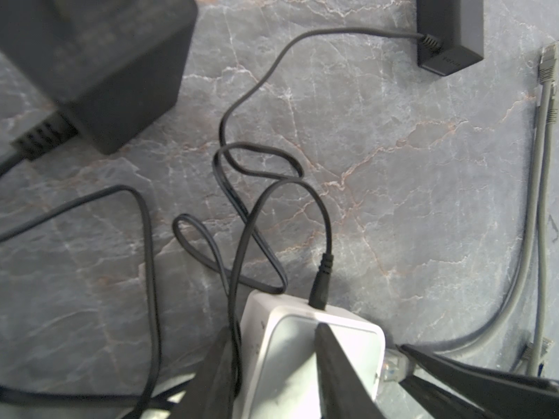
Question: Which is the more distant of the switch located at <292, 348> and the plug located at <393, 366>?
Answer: The plug, I'd say.

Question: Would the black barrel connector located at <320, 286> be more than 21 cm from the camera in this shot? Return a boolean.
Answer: False

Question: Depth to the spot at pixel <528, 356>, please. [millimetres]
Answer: I'd estimate 262 mm.

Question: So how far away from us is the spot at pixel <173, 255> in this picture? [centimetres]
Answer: It's roughly 9.2 cm from the lens.

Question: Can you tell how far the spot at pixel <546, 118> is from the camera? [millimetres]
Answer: 287 mm from the camera.

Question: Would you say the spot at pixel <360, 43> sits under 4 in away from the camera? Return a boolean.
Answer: False

